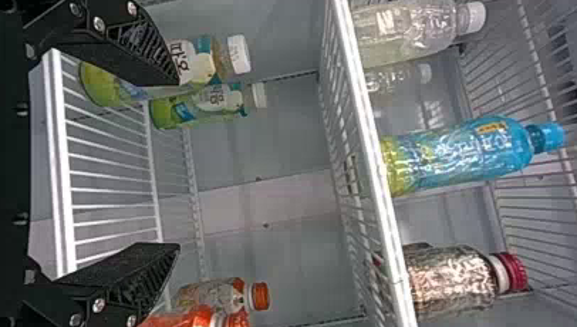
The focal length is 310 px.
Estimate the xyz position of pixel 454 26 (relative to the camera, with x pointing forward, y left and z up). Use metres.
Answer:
(0.312, -0.169, 0.140)

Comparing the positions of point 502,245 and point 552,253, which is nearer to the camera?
point 552,253

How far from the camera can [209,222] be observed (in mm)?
603

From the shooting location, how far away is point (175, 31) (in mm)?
401

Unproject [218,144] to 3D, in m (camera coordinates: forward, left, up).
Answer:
(0.628, 0.143, 0.039)

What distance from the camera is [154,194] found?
43.9 cm

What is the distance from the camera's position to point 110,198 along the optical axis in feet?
1.910

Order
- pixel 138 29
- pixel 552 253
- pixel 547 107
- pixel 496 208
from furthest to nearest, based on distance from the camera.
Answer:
pixel 496 208 > pixel 552 253 > pixel 547 107 > pixel 138 29

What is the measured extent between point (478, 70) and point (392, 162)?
1.289 ft

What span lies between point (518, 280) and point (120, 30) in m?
0.379

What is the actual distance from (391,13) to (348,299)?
0.482 meters

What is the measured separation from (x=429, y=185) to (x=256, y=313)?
42.8 centimetres

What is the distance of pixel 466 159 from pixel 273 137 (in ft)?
1.251

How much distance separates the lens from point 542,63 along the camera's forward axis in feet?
1.458

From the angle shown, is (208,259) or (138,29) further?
(208,259)

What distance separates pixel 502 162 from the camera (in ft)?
0.988

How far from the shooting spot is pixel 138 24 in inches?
5.37

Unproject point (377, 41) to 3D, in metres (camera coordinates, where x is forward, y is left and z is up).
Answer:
(0.314, -0.091, 0.124)

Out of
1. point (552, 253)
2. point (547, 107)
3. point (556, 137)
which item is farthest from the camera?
point (552, 253)

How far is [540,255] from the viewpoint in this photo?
0.507 meters

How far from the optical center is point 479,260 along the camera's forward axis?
0.979 ft

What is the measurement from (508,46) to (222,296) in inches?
22.80

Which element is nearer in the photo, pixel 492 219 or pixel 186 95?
pixel 186 95
